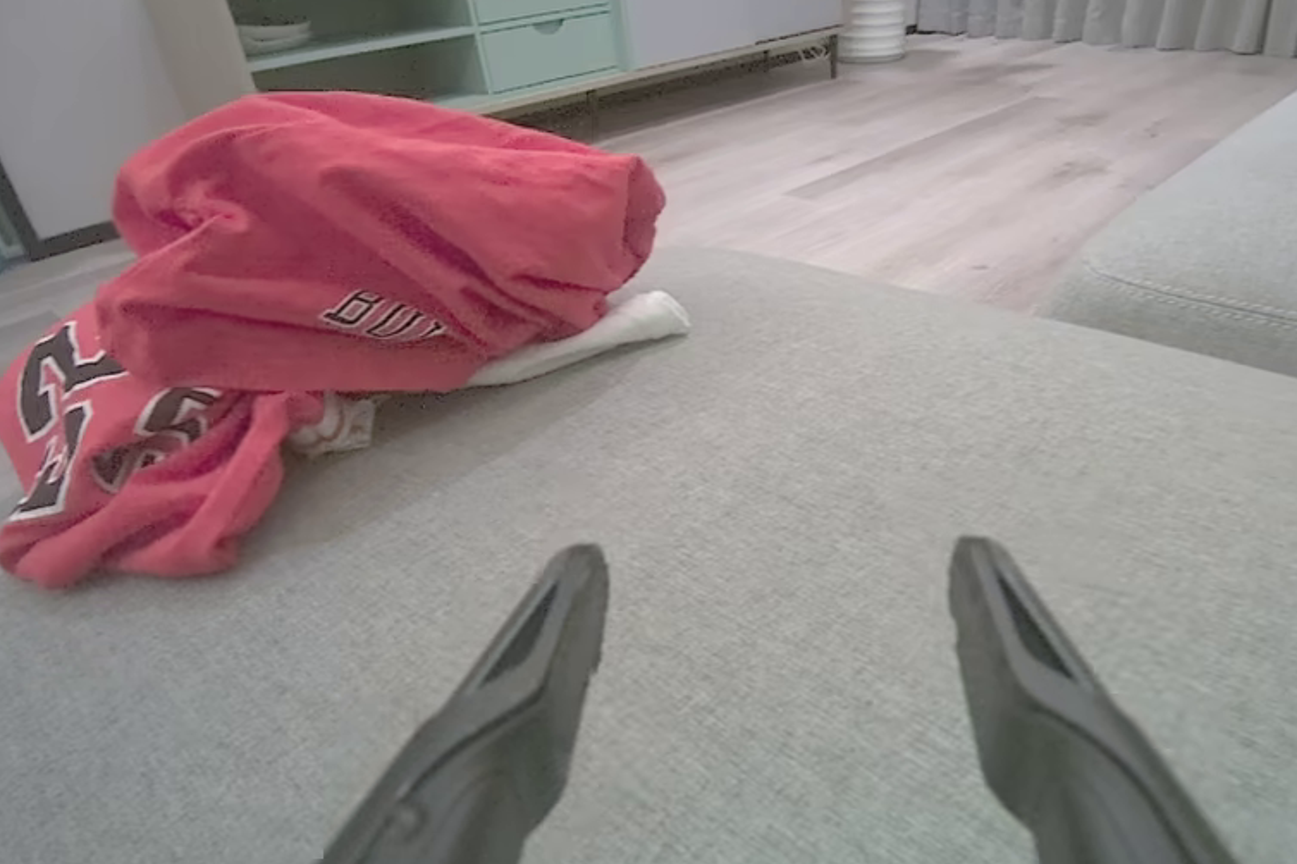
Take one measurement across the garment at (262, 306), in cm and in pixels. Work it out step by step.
Real size: about 23.9 cm
Edges: (15, 470), (529, 131)
Size in pixels = sqrt((529 - 15)^2 + (470 - 131)^2) = 616 px
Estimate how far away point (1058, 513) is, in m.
0.25
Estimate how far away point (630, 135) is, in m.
2.42
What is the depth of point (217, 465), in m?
0.29
